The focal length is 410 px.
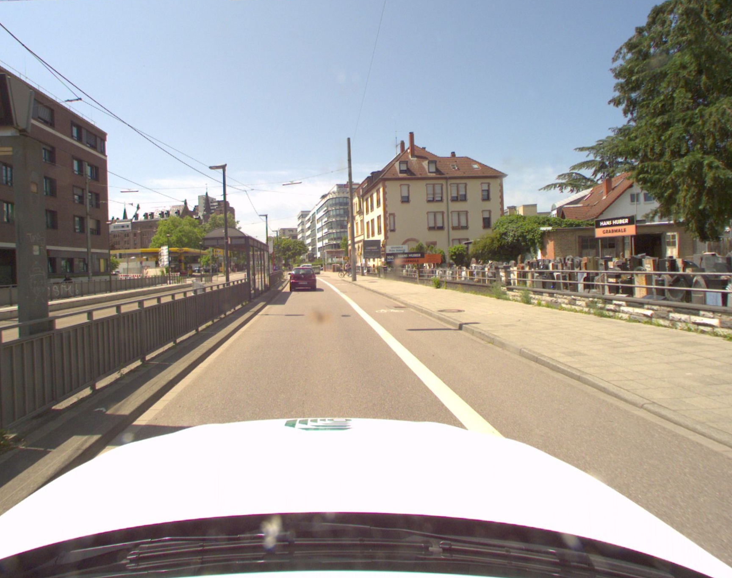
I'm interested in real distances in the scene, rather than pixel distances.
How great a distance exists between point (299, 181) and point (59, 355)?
107ft

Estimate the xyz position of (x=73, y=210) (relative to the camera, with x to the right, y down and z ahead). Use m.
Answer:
(-28.65, -7.53, 36.44)

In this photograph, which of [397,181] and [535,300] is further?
[397,181]

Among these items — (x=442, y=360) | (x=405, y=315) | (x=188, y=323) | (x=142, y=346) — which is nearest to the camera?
(x=142, y=346)

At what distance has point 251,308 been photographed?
45.6ft

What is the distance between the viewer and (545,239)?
33.5 metres

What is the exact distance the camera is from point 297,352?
7376mm

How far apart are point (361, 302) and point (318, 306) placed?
211cm

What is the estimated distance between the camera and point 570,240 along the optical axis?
1292 inches

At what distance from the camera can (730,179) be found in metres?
11.4

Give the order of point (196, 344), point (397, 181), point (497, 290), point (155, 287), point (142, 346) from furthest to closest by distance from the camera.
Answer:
point (397, 181) → point (155, 287) → point (497, 290) → point (196, 344) → point (142, 346)

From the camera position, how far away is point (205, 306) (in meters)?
9.36

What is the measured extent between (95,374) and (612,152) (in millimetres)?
15174

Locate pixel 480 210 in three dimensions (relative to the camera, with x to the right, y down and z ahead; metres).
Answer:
(13.37, -9.46, 51.24)

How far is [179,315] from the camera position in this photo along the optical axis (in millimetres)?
7568

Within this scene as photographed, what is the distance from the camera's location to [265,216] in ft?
82.6

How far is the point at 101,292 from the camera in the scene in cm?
2451

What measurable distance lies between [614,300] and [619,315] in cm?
33

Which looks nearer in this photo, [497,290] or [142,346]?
[142,346]

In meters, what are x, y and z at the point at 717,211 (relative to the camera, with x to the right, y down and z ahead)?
(7.89, -1.79, 10.44)

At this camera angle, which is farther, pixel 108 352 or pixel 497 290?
pixel 497 290

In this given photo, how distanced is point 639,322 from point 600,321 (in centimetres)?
64

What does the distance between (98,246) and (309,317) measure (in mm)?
39709
